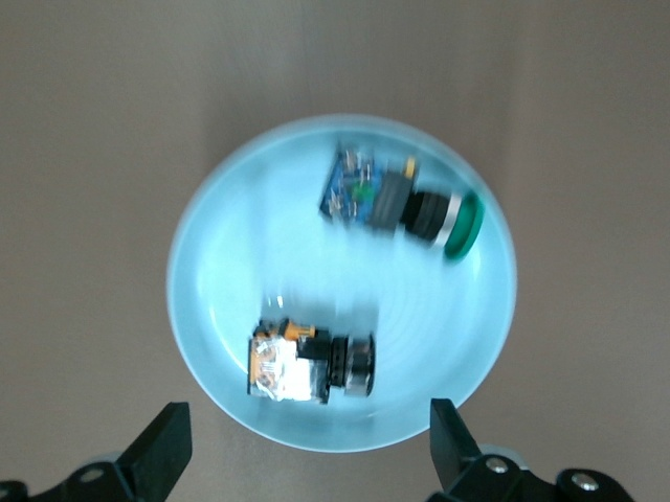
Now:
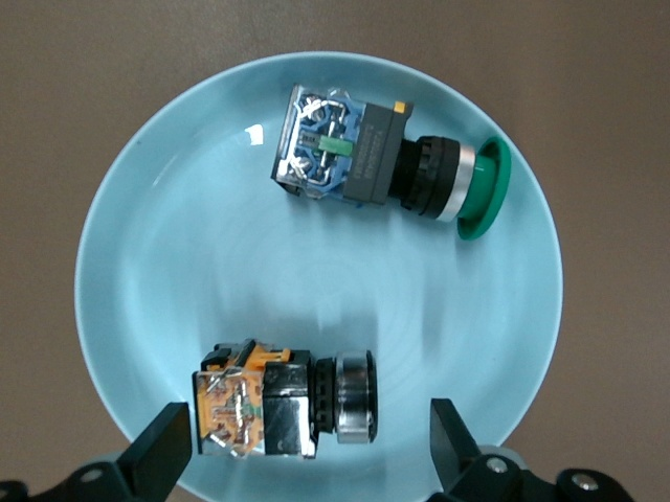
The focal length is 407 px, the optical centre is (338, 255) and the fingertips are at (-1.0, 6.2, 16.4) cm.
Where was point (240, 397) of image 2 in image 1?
[278, 358]
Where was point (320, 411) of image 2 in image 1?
[334, 372]
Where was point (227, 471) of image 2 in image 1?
[263, 409]
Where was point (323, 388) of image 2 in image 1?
[338, 357]
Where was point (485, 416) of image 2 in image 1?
[451, 384]
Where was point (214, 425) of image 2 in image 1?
[260, 375]
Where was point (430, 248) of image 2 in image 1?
[422, 265]
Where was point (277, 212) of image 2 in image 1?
[315, 229]
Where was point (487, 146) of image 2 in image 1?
[470, 197]
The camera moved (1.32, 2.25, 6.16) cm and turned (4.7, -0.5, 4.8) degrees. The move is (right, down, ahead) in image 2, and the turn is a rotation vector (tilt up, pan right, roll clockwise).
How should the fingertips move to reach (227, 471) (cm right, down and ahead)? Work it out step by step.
Match in image 1: (263, 409)
Lens distortion: small
Corrected for the turn = (263, 409) rotated by (-4.7, 0.5, -4.8) degrees = (279, 454)
Shift in x = 279 − 227 = 52 px
Pixels from centre = 279 − 338 = -59 px
Depth = (focal length × move right − pixels from centre × move ahead) / shift = (407 × 1.32 − (-59) × 6.16) / 52 = (537.24 − (-363.44)) / 52 = 900.68 / 52 = 17.3 cm
Right of the camera = (x − centre x) × depth / focal length = (227 − 338) × 17.3 / 407 = -4.7 cm
Down from the camera = (y − centre y) × depth / focal length = (471 − 255) × 17.3 / 407 = 9.2 cm
From the fingertips = (right, down, depth) − fingertips = (-4.7, 9.2, 17.3) − (-1.0, 6.2, 16.4) = (-3.7, 3.0, 0.9) cm
Would closing now pinch that exact spot? no
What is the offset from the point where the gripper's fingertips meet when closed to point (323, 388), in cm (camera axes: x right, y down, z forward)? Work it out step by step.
Match in image 1: (338, 357)
Lens distortion: small
Corrected for the turn = (338, 357) rotated by (-4.7, 0.5, -4.8) degrees = (352, 393)
Shift in x = 352 − 323 = 29 px
Pixels from centre = 352 − 338 = 14 px
Depth = (focal length × move right − pixels from centre × move ahead) / shift = (407 × 1.32 − 14 × 6.16) / 29 = (537.24 − 86.24) / 29 = 451 / 29 = 15.6 cm
Right of the camera = (x − centre x) × depth / focal length = (323 − 338) × 15.6 / 407 = -0.6 cm
Down from the camera = (y − centre y) × depth / focal length = (388 − 255) × 15.6 / 407 = 5.1 cm
From the fingertips = (right, down, depth) − fingertips = (-0.6, 5.1, 15.6) − (-1.0, 6.2, 16.4) = (0.4, -1.1, -0.8) cm
Would closing now pinch that exact spot? maybe
